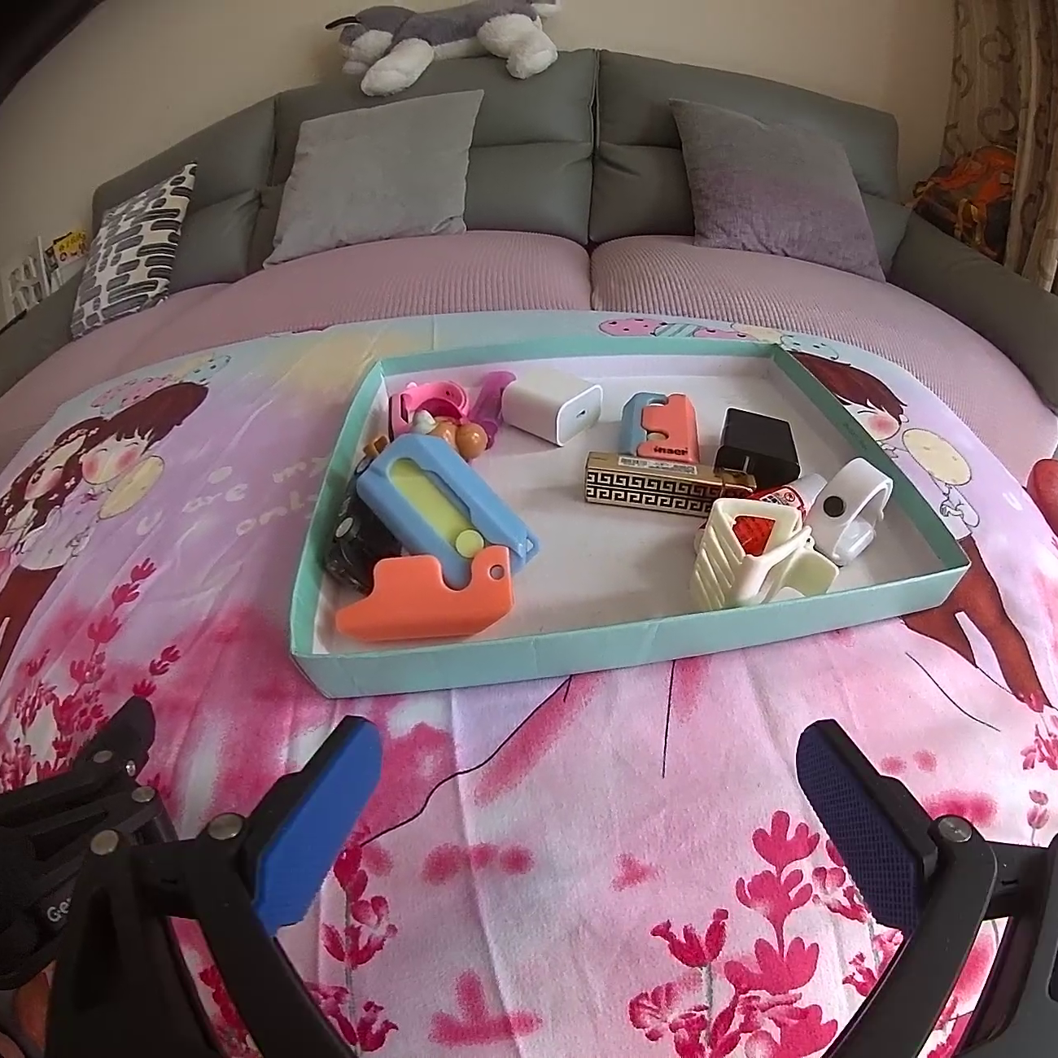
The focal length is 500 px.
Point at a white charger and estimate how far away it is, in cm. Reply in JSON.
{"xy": [552, 402], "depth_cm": 25.6}
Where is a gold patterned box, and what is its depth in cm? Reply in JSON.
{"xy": [657, 483], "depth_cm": 22.7}
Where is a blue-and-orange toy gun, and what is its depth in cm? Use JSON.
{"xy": [430, 530], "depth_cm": 17.8}
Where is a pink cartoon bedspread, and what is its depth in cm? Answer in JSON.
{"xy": [576, 814], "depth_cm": 14.4}
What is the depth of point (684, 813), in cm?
14.4
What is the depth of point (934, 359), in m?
0.51
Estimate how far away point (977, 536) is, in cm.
23.5
